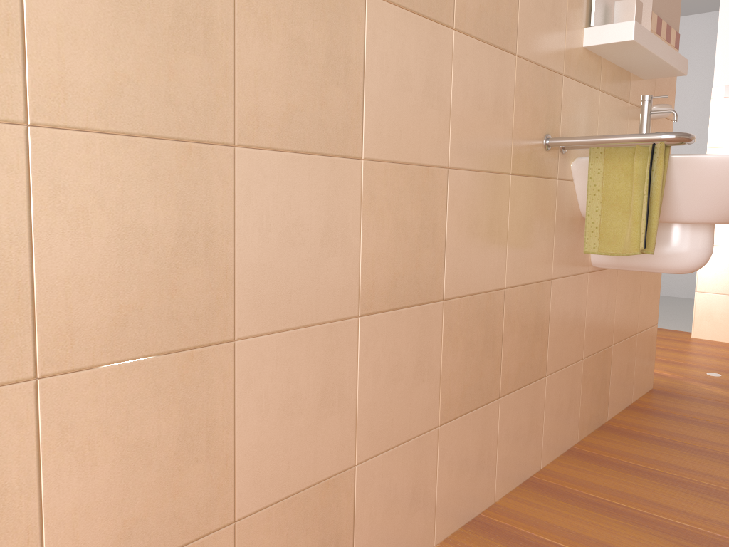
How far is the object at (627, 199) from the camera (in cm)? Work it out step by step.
Edge pixels: (627, 147), (627, 255)
Actual size ≈ 27.3 cm
Size in pixels = 255 − 147 = 108 px
Focal length ≈ 630 px
Depth = focal length × actual size ÷ size in pixels = 630 × 27.3 ÷ 108 = 159.2 cm
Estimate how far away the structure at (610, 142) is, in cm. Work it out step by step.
Edge pixels: (543, 144), (695, 141)
Actual size ≈ 36.8 cm
Size in pixels = √((695 − 543)² + (144 − 141)²) = 152 px
Depth = focal length × actual size ÷ size in pixels = 630 × 36.8 ÷ 152 = 152.5 cm
